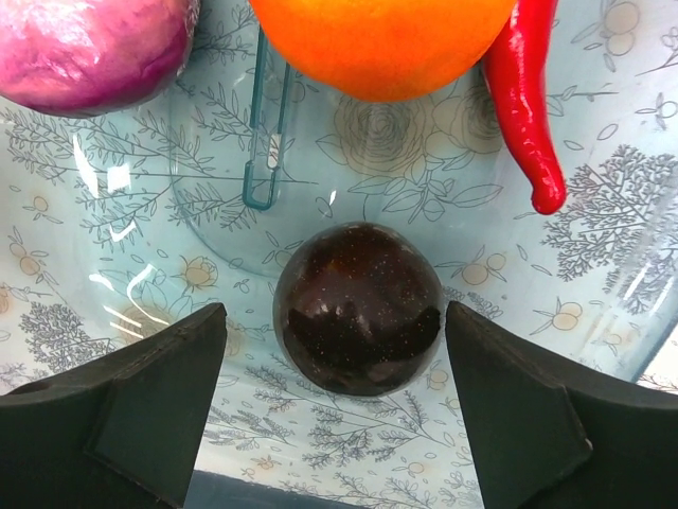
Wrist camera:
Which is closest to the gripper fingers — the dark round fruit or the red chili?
closer: the dark round fruit
